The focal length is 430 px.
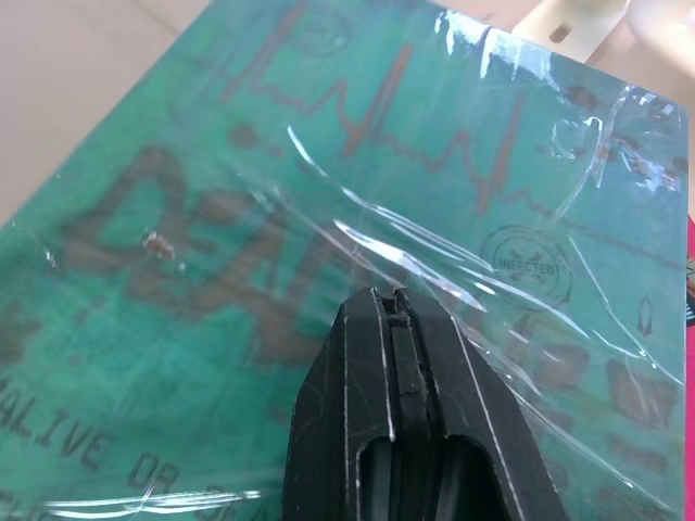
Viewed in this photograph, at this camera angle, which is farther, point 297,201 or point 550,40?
point 550,40

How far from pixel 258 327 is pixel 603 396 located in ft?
0.274

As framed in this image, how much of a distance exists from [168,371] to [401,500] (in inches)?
2.22

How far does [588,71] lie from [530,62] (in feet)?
0.071

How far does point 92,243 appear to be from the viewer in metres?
0.101

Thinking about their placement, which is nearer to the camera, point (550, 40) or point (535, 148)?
point (535, 148)

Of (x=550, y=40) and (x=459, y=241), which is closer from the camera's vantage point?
(x=459, y=241)

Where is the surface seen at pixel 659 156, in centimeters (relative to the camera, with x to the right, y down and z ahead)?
(10.4, -3.3, 13.7)

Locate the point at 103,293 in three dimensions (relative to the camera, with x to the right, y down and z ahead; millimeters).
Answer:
(-54, 8, 96)

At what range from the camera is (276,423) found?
0.089 m

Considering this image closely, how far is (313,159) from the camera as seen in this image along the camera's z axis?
120 mm

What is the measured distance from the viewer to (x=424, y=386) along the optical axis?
0.065m

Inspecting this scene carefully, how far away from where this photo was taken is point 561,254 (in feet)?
0.384

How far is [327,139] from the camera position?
0.405 ft

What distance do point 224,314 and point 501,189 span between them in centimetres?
8.4

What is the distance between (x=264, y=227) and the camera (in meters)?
0.109

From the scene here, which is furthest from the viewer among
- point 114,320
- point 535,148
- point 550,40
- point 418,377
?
point 550,40

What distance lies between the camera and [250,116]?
0.122 meters

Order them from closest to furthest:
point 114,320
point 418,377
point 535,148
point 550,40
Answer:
point 418,377, point 114,320, point 535,148, point 550,40

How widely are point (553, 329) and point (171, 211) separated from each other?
0.100 m

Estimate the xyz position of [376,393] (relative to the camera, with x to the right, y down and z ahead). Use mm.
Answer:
(5, 19, 61)

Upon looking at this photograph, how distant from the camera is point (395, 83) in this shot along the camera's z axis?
13.4cm
